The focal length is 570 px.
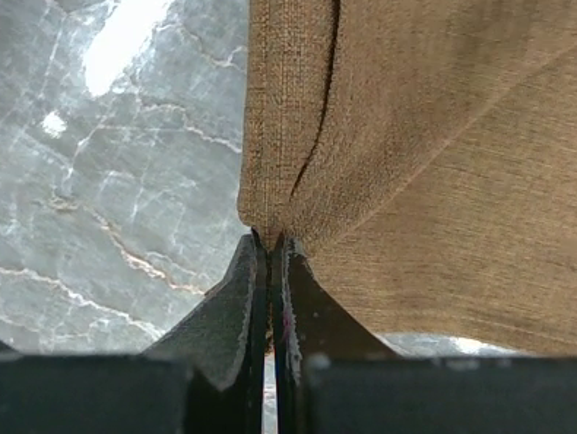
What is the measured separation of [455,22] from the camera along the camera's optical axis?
0.182 meters

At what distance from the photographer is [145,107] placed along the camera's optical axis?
19.8 centimetres

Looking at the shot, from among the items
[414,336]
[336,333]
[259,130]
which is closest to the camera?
[336,333]

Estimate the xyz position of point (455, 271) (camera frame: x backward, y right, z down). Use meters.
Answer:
(-0.214, 0.062, 0.020)

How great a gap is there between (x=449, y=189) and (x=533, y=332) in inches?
2.70

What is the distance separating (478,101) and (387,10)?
0.142 ft

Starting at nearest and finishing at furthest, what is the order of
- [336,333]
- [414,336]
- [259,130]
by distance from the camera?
1. [336,333]
2. [259,130]
3. [414,336]

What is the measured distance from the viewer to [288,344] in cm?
8.5

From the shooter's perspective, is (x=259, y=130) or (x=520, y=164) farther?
(x=520, y=164)

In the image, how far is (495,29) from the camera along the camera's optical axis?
18.2 cm

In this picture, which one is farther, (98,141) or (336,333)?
(98,141)

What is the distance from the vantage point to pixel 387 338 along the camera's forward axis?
226 mm

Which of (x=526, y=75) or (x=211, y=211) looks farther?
(x=211, y=211)

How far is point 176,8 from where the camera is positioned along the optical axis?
7.33 inches

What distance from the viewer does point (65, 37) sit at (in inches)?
7.46

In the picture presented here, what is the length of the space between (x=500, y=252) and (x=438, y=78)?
0.230ft

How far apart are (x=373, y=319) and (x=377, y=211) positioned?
1.71 inches

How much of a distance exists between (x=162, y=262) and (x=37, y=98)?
0.075 meters

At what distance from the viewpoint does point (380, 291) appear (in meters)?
0.214

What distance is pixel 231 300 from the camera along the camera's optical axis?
0.331ft

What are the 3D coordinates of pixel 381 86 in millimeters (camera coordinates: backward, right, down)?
(-182, 30, -42)

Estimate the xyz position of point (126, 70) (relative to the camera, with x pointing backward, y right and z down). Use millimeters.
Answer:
(-194, -56, -51)

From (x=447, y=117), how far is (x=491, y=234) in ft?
0.161
